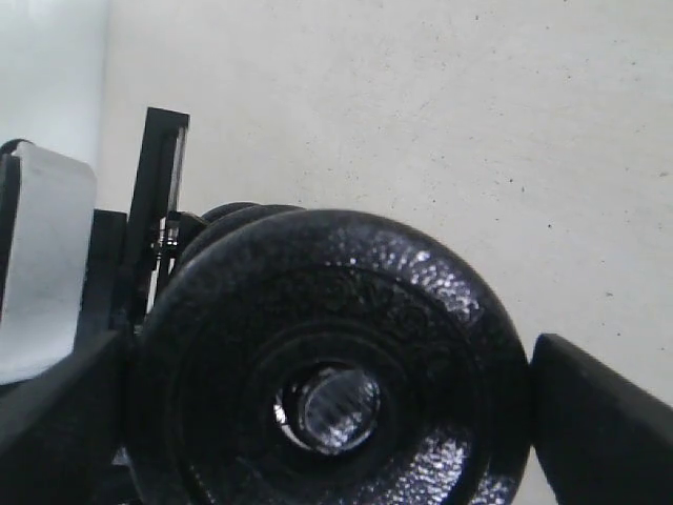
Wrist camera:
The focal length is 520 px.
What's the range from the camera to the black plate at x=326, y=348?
0.092 metres
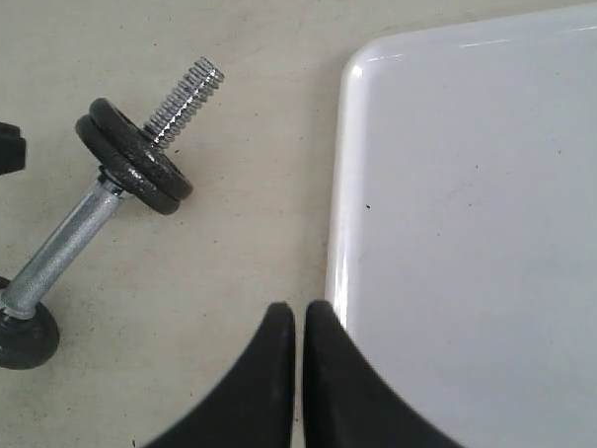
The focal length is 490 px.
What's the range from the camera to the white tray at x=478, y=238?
0.299 metres
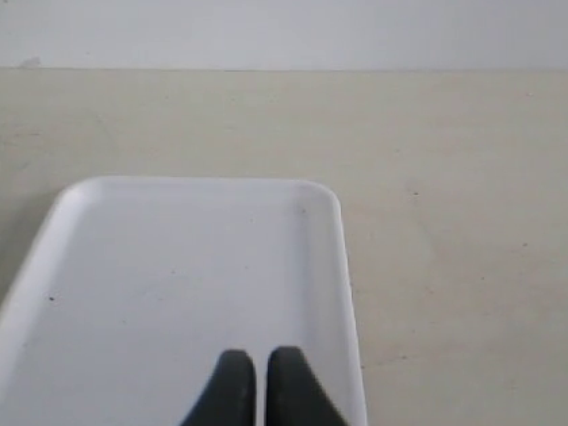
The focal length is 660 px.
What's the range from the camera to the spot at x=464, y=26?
0.644 metres
